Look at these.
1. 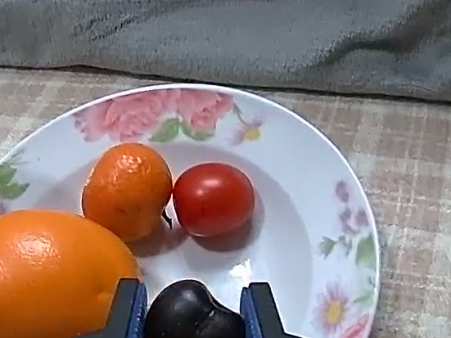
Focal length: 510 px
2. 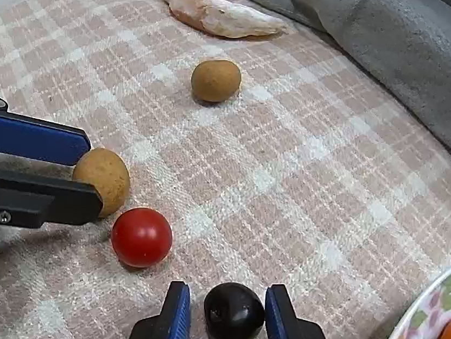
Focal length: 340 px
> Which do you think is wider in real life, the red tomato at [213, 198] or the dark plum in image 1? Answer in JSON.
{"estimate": "red tomato"}
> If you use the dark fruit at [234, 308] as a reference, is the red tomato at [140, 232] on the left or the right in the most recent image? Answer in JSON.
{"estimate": "left"}
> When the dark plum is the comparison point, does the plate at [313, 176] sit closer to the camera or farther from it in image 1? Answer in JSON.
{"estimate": "farther"}
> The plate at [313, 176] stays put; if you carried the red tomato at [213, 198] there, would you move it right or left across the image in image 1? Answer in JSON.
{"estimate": "right"}
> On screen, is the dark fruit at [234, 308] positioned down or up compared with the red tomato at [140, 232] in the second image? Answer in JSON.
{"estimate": "down"}
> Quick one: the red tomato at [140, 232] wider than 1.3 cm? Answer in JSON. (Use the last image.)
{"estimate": true}
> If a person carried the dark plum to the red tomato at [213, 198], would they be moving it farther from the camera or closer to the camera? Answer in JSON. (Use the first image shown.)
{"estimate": "farther"}
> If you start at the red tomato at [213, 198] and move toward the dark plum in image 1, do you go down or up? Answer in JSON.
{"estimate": "down"}
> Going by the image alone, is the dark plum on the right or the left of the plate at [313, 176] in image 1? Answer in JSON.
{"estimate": "left"}
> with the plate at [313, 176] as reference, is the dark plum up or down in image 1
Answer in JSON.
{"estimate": "down"}
